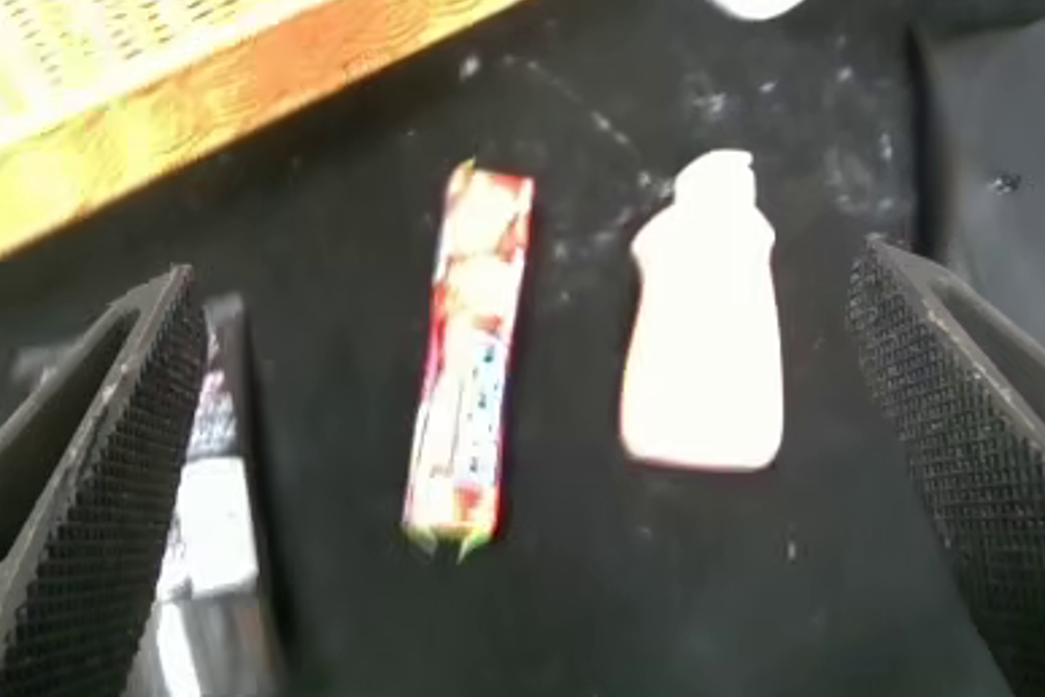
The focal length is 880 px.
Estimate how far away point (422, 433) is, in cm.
29.3
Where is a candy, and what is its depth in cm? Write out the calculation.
Position in the image: (473, 357)
Edge pixels: (448, 542), (497, 173)
Span in pixels = √((497 − 448)² + (542 − 173)²) = 372 px
Physical span ≈ 13.2 cm
Depth = focal length × physical span ÷ span in pixels = 880 × 13.2 ÷ 372 = 31.2 cm
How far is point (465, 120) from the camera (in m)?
0.341
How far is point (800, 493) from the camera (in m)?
0.319
